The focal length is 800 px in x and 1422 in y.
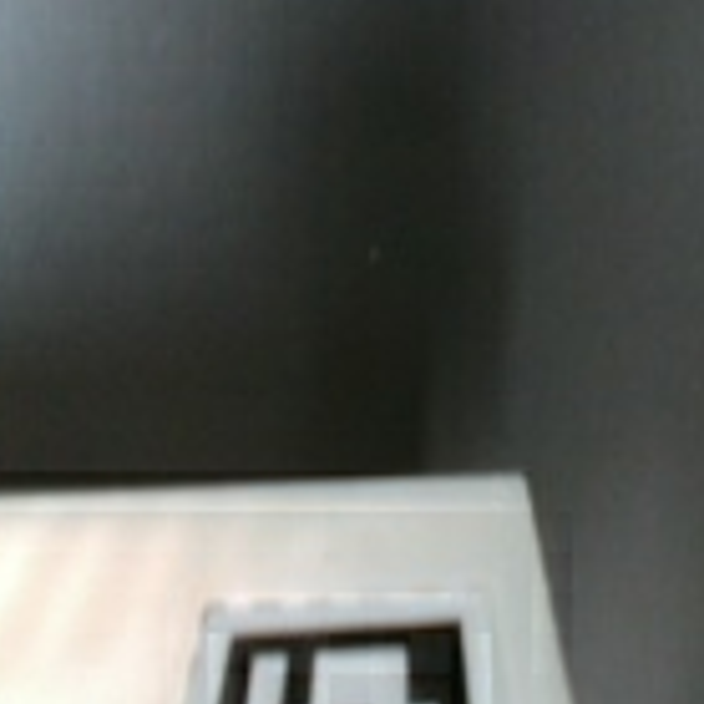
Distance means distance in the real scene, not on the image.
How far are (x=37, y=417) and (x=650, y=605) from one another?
0.257 feet

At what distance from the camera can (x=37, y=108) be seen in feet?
0.314

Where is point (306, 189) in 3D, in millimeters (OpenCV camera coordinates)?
(-5, -11, 94)

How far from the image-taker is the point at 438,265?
0.095 m

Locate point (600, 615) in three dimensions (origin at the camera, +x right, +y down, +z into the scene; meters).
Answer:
(0.032, 0.019, 0.101)

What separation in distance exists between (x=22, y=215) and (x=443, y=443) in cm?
5.2

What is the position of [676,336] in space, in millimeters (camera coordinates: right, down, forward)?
(39, -1, 93)

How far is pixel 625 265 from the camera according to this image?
92 mm

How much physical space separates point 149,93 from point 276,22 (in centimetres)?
1.5

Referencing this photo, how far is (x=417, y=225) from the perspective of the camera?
0.094m

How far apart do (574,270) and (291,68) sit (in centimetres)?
3.6

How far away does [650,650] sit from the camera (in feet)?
0.333

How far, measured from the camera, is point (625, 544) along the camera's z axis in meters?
0.099

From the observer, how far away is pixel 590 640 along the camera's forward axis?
10.2 centimetres

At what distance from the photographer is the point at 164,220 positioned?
3.80 inches

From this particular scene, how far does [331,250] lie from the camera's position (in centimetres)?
9.5

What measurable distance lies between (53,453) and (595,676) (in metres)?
0.071
